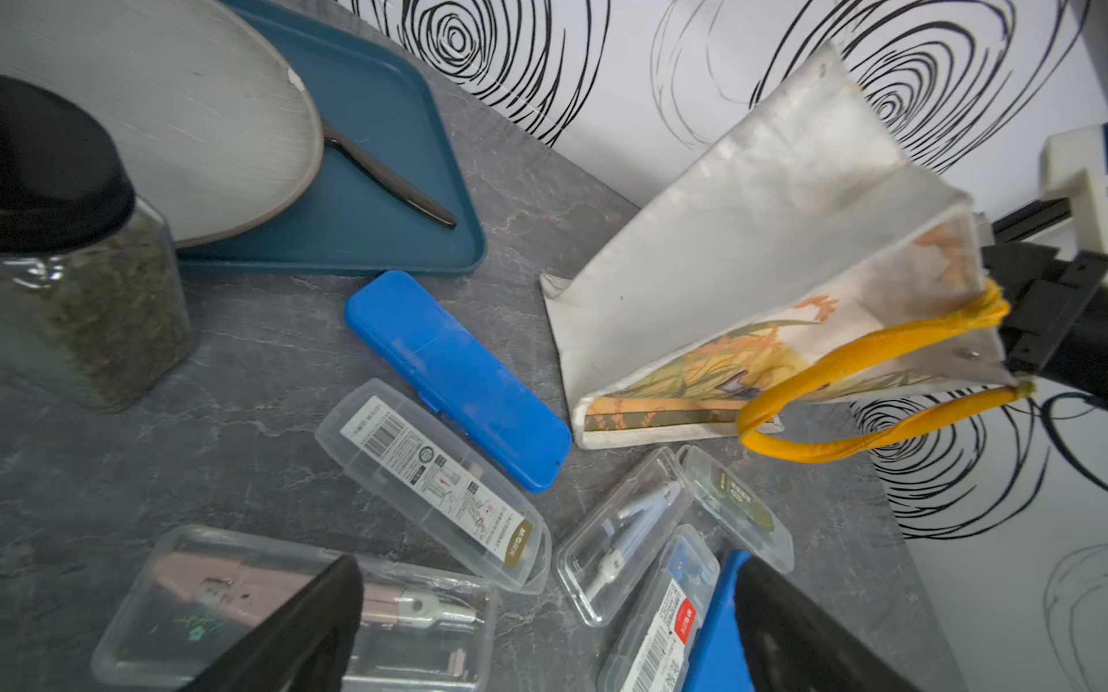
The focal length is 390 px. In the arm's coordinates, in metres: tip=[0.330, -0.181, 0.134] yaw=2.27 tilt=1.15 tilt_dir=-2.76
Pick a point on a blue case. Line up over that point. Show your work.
Blue case: pixel (467, 385)
Spot straight below the gripper: (402, 593)
Gap right in the picture ≈ 0.017 m
Gap up in the picture ≈ 0.104 m
Picture right, in the arm's axes = (cos(yaw), sin(yaw)) = (cos(2.27), sin(2.27)) = (-0.644, 0.765)
Picture up, in the arm's axes = (-sin(yaw), cos(yaw)) = (-0.765, -0.644)
Move = gap right * picture right + gap up * picture up = 0.017 * (-0.644, 0.765) + 0.104 * (-0.765, -0.644) = (-0.091, -0.054) m
Target = tip + move = (0.330, -0.181) + (-0.091, -0.054) = (0.239, -0.235) m
Distance to move = sqrt((-0.091)^2 + (-0.054)^2) = 0.106 m
Already lined up (within 0.02 m)? 0.106 >= 0.02, so no
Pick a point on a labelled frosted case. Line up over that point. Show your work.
Labelled frosted case: pixel (606, 556)
Spot straight below the gripper: (402, 593)
Gap right in the picture ≈ 0.125 m
Gap up in the picture ≈ 0.021 m
Picture right, in the arm's axes = (cos(yaw), sin(yaw)) = (cos(2.27), sin(2.27)) = (-0.644, 0.765)
Picture up, in the arm's axes = (-sin(yaw), cos(yaw)) = (-0.765, -0.644)
Move = gap right * picture right + gap up * picture up = 0.125 * (-0.644, 0.765) + 0.021 * (-0.765, -0.644) = (-0.097, 0.082) m
Target = tip + move = (0.330, -0.181) + (-0.097, 0.082) = (0.233, -0.099) m
Distance to move = sqrt((-0.097)^2 + 0.082^2) = 0.127 m
Already lined up (within 0.02 m)? 0.127 >= 0.02, so no
